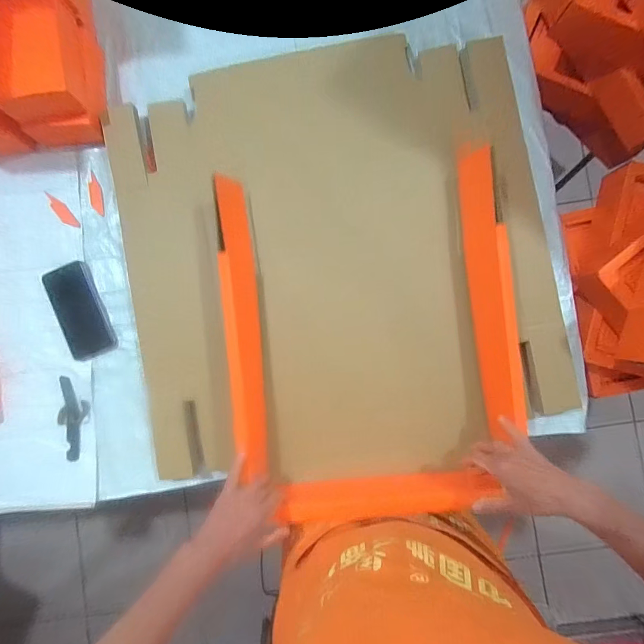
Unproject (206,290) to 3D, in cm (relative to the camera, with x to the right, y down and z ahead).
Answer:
(-19.0, -5.2, 55.6)

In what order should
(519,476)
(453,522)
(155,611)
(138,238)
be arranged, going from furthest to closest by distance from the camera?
(138,238) > (453,522) > (519,476) > (155,611)

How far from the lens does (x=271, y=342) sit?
1.808ft

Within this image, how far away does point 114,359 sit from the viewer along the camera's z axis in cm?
58.7

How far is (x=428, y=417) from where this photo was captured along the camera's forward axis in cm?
56.0

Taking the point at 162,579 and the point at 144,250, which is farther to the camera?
the point at 144,250

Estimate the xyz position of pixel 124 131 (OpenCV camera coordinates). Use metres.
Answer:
(-0.335, -0.323, 0.574)

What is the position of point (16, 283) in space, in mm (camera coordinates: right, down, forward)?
(-540, -69, 597)

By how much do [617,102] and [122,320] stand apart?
991mm

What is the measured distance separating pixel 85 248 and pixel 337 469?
0.583 m

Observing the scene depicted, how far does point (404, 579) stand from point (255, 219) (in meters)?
0.505

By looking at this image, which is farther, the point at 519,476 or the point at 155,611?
the point at 519,476

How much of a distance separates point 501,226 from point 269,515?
0.505 m

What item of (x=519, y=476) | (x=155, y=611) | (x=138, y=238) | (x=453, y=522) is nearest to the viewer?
(x=155, y=611)

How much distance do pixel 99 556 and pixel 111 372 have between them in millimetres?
1122

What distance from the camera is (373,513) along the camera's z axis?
1.740 ft

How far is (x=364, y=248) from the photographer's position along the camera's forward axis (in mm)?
584

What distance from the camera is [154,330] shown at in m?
0.567

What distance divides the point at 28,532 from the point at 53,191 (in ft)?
4.219

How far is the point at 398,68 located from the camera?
59.3 cm

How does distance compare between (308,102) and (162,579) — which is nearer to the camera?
(162,579)

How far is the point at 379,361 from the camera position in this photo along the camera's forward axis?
1.918ft

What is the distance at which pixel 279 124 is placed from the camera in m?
0.607
